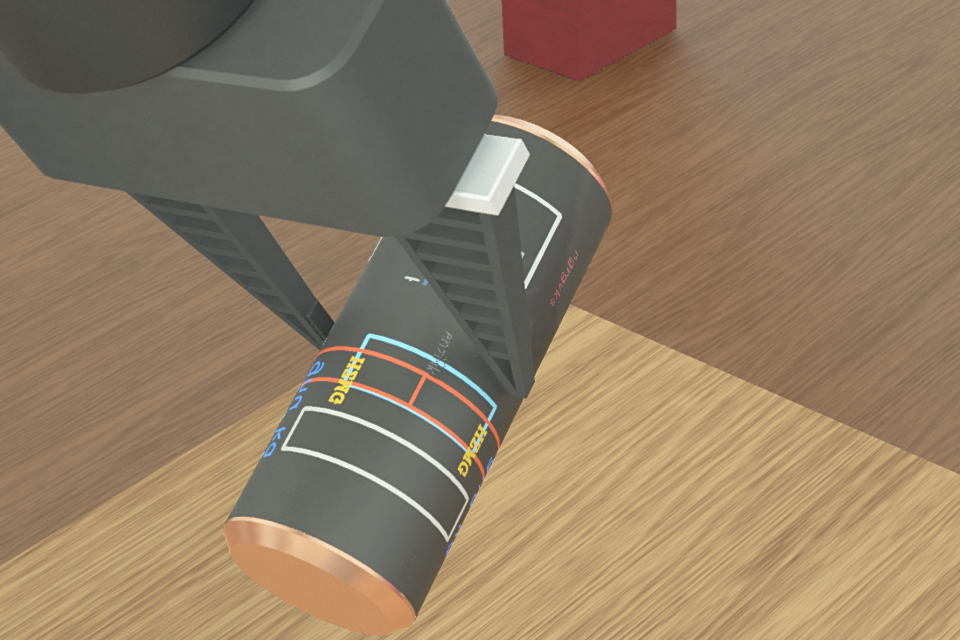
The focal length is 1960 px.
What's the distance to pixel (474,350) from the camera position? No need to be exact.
19 inches
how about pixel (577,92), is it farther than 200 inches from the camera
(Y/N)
N
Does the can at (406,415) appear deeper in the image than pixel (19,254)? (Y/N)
N
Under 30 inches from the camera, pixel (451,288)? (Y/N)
Y
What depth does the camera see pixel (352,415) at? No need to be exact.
19 inches
